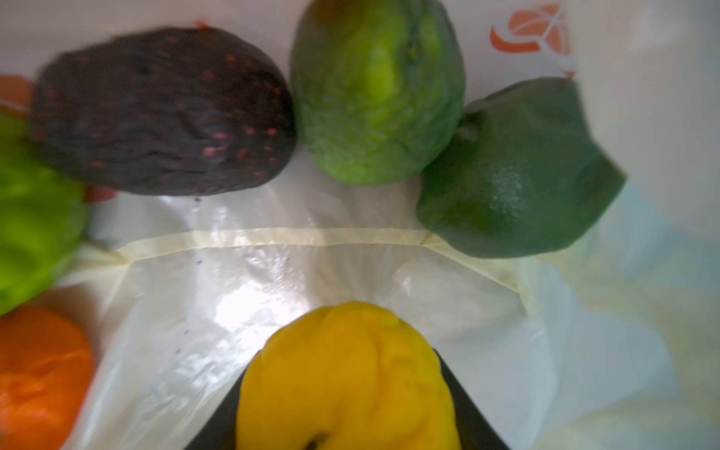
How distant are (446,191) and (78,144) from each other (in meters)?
0.122

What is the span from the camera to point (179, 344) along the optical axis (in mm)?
137

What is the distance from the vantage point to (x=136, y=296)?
0.130 m

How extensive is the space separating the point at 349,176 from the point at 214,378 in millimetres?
136

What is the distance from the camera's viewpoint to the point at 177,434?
0.145m

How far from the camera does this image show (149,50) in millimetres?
72

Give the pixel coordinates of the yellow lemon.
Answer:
[342, 393]

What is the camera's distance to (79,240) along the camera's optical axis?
0.112 m

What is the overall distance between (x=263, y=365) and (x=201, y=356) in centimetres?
10.1

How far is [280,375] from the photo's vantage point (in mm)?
64

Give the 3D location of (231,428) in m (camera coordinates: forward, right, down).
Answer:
(0.058, -0.028, 0.045)

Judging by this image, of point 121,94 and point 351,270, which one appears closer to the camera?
point 121,94

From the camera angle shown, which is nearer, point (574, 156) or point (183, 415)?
point (574, 156)

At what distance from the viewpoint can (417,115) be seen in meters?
0.067

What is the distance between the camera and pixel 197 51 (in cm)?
7.3

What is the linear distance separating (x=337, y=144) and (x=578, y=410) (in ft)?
0.773

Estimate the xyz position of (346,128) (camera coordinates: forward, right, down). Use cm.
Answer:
(7.0, -0.2, -2.3)

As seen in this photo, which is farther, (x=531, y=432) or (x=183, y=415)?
(x=531, y=432)
